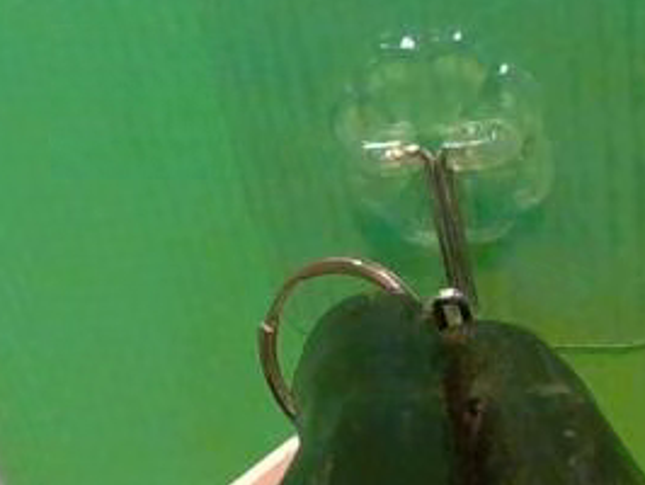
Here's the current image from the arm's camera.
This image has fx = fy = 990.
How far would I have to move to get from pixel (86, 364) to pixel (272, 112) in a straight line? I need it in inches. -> 2.7
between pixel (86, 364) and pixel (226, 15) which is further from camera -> pixel (86, 364)
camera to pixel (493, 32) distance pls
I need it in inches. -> 4.5
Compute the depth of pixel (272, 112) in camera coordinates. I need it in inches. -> 5.2
